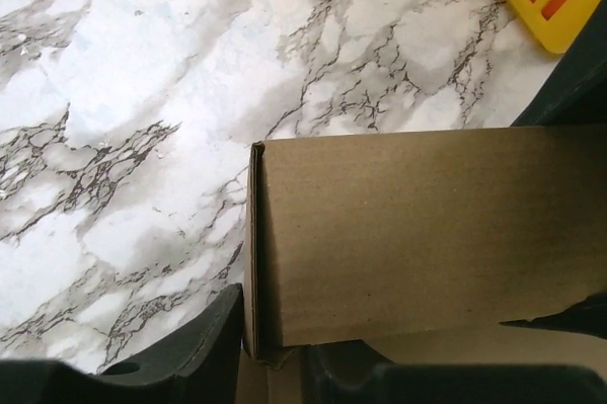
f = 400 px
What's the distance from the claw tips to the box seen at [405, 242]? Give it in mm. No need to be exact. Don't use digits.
Sixty-eight millimetres.
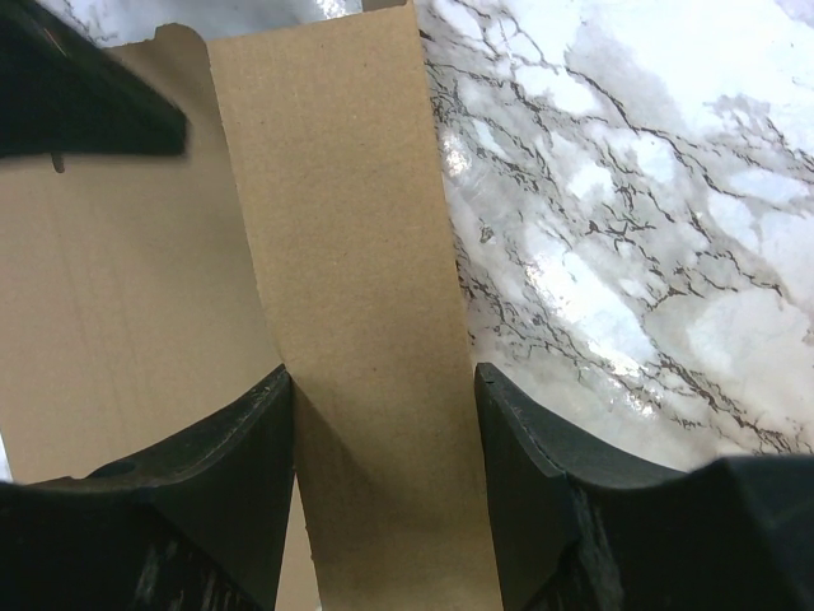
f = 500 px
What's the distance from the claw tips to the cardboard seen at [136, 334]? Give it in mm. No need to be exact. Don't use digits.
One hundred forty millimetres.
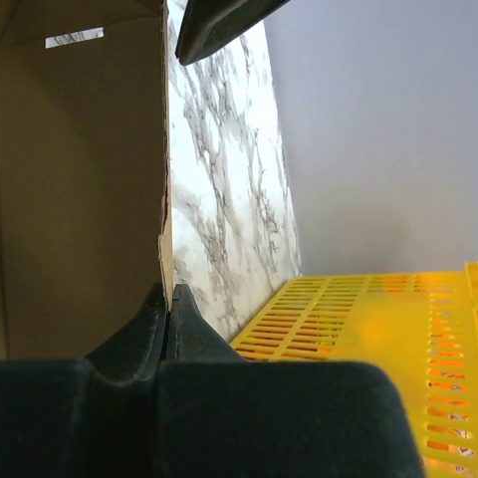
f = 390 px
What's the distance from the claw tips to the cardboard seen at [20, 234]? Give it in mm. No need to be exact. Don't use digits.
Eighty-two millimetres.
